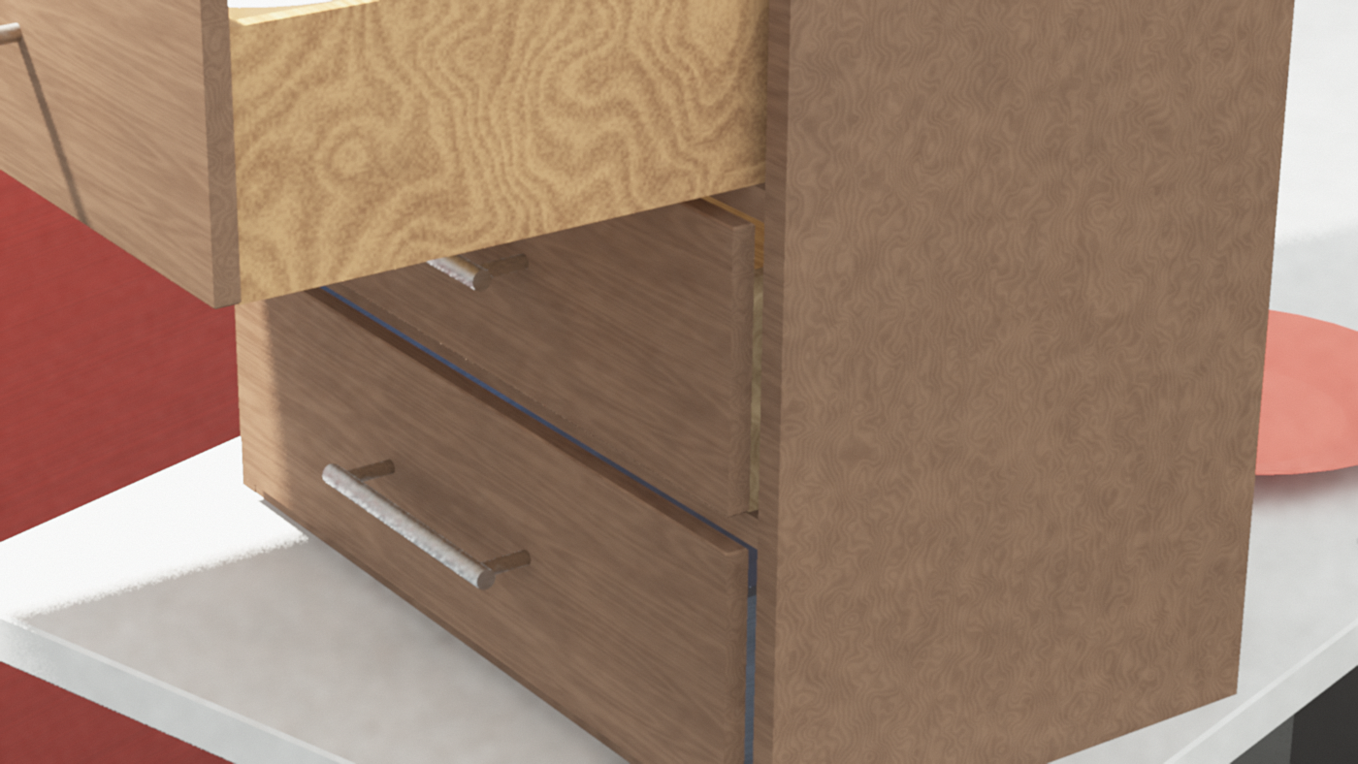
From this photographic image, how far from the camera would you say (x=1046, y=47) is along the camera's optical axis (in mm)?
1525

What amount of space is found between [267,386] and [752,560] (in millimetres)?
287

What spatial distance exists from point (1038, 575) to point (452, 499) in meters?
0.31

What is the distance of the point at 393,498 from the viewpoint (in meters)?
1.80

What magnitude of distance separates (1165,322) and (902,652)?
203mm

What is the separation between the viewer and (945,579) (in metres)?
1.60

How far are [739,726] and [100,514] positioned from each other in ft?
1.67

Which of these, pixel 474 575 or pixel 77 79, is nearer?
pixel 77 79

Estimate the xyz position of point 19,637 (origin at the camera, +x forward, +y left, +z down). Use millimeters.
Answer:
(1817, 350, 136)

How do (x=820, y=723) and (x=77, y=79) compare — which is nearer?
(x=77, y=79)

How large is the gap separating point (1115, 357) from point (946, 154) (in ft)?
0.54

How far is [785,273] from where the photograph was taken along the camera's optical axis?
1.48 m

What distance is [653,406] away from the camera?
1569mm

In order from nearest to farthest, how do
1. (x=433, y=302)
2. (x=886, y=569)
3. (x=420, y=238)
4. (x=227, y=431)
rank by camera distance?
(x=420, y=238) → (x=886, y=569) → (x=433, y=302) → (x=227, y=431)

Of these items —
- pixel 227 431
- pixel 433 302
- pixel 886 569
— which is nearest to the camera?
pixel 886 569

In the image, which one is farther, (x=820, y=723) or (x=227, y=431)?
(x=227, y=431)

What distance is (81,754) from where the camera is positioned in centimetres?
252.4

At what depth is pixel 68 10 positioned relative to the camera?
4.568ft

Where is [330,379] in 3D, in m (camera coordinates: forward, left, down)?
(1.830, 0.186, -0.001)

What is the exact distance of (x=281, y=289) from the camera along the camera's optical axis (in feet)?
4.46

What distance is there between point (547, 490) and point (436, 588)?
145mm

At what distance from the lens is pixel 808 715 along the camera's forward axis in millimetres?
1577

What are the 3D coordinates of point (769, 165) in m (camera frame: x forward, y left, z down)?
(1.470, -0.039, -0.093)
